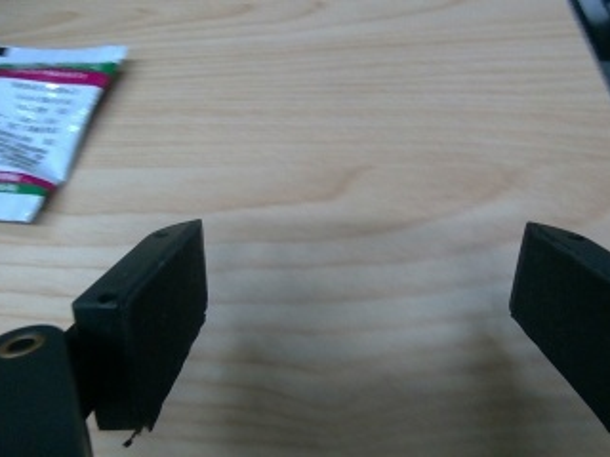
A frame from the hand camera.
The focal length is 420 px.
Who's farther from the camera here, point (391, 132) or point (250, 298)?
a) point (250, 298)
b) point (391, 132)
b) point (391, 132)
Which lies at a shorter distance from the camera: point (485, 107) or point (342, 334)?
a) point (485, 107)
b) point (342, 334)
b) point (342, 334)
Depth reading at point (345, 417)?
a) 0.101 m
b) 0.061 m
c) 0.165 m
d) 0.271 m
a) 0.101 m
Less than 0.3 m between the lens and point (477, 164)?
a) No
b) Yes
b) Yes
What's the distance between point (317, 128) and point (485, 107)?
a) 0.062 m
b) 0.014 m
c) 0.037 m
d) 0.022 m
a) 0.062 m
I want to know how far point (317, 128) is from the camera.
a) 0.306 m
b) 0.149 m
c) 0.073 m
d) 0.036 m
b) 0.149 m
